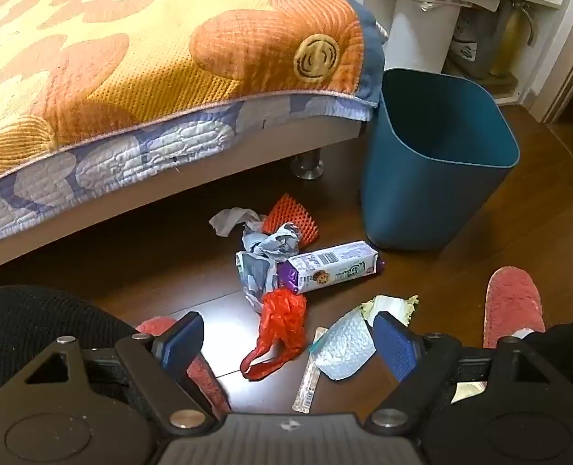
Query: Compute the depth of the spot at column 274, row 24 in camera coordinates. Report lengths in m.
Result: 0.374
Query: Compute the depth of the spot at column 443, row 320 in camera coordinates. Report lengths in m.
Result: 0.565
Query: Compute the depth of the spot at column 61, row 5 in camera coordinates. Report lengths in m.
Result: 0.492
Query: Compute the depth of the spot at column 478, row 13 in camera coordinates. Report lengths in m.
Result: 0.660
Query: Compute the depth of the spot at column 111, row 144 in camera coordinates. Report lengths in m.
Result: 0.381
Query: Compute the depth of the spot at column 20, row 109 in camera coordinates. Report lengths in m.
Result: 0.309
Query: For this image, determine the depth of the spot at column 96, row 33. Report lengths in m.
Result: 0.382
